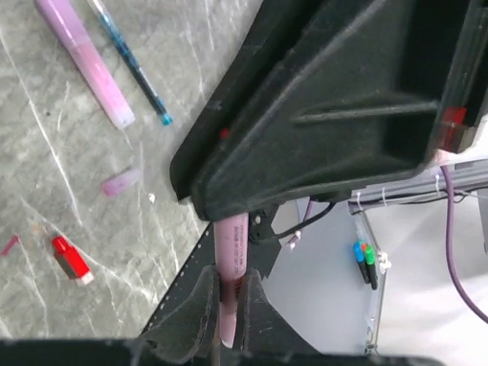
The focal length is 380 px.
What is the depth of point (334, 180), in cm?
11.7
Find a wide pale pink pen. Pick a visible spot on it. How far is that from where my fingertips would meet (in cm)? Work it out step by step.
Where the fingertips would meet: pixel (236, 277), depth ≈ 14.9 cm
Wide pale pink pen: pixel (57, 13), depth ≈ 29.1 cm
Forward = object depth - fingertip depth = 29.1 - 14.9 = 14.2 cm
Right of the fingertips ≈ -14.6 cm
Down from the fingertips ≈ -18.9 cm
Straight-line distance = √(forward² + right² + down²) = √(14.2² + (-14.6)² + (-18.9)²) = 27.8 cm
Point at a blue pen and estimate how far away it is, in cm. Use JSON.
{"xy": [139, 74], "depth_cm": 36.5}
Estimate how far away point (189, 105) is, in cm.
43.3
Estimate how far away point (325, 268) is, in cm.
68.3
